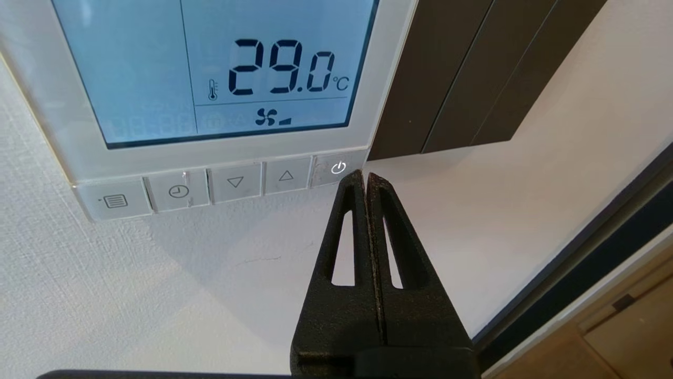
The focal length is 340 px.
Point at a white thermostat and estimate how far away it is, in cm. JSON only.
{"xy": [206, 100], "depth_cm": 8.4}
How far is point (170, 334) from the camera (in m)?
0.182
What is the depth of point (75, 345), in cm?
15.5
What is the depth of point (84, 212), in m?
0.091
